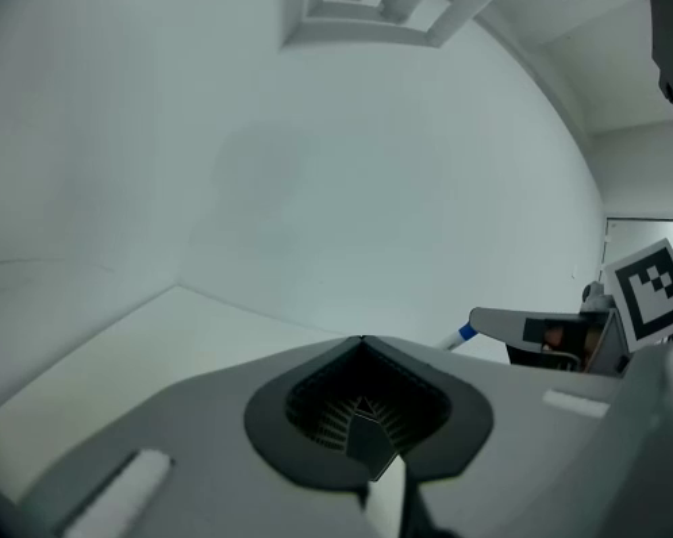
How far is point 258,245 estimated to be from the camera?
22.43 inches

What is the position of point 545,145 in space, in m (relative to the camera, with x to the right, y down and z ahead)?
(1.273, -0.735, 0.717)

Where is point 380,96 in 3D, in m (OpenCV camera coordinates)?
(0.133, -0.584, 0.535)

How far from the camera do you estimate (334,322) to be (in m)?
0.655

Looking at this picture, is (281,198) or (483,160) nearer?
(281,198)

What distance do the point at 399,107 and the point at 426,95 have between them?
0.154m

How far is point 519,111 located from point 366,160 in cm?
104.0

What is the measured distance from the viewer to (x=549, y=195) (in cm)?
78.0

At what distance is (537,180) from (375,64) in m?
1.054

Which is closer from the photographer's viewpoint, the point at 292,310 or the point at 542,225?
the point at 292,310

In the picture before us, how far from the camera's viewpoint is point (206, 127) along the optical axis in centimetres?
46.9

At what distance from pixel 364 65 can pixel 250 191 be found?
0.587 m

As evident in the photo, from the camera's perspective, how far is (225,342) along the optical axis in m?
0.430

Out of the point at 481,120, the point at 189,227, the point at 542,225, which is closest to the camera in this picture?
the point at 189,227

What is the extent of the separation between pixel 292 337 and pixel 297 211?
350mm

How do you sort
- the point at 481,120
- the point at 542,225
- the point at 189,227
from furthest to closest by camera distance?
the point at 542,225, the point at 481,120, the point at 189,227

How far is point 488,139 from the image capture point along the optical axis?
637mm

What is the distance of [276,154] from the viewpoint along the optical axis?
52.7 cm

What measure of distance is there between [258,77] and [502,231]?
113.0 cm

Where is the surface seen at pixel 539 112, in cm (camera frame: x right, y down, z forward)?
(127.2, -96.9, 67.2)

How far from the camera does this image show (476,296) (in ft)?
2.492

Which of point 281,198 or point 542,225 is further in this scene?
point 542,225

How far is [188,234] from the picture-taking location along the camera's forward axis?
0.528m
